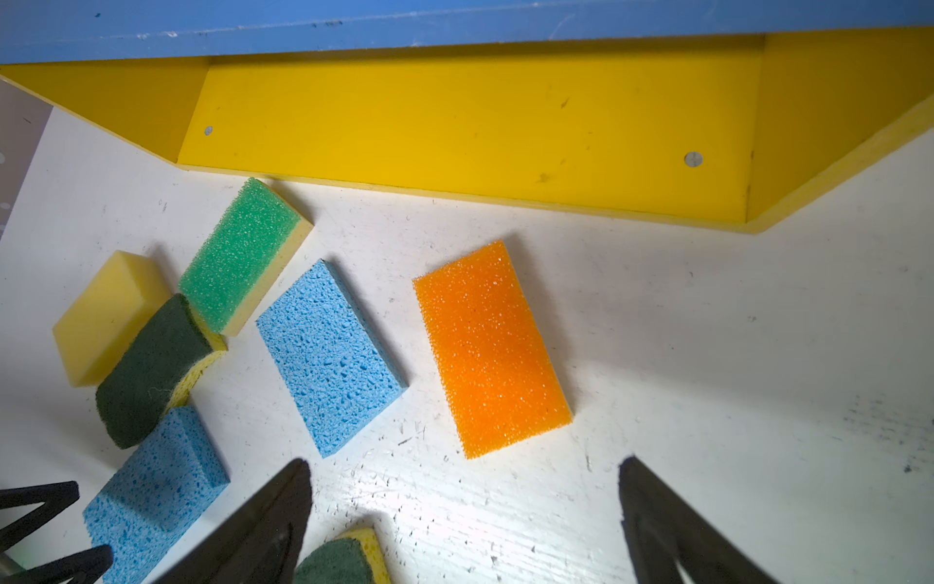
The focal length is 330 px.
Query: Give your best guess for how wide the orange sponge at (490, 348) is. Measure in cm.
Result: 6.8 centimetres
